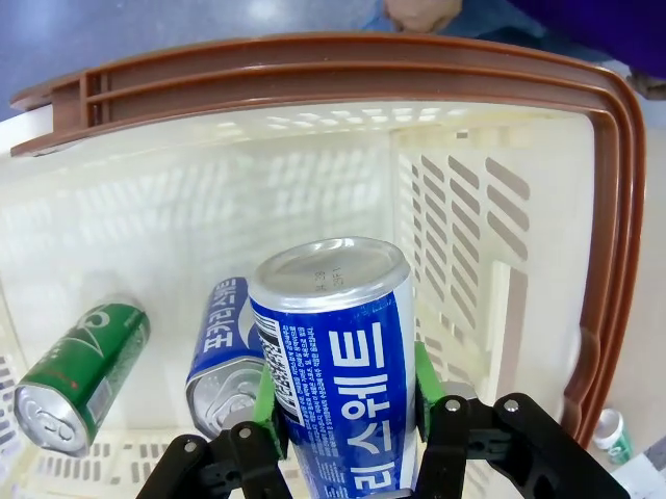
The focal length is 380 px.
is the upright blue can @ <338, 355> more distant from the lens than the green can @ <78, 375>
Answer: No.
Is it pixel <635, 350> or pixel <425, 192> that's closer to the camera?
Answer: pixel <425, 192>
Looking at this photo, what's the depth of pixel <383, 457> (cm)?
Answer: 11.4
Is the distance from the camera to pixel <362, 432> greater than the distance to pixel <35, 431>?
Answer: No.
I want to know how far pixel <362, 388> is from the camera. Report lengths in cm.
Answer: 10.5
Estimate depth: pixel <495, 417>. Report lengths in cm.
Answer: 9.8
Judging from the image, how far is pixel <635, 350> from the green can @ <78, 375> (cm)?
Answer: 65.3
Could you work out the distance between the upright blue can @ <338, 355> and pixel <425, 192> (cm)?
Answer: 16.2
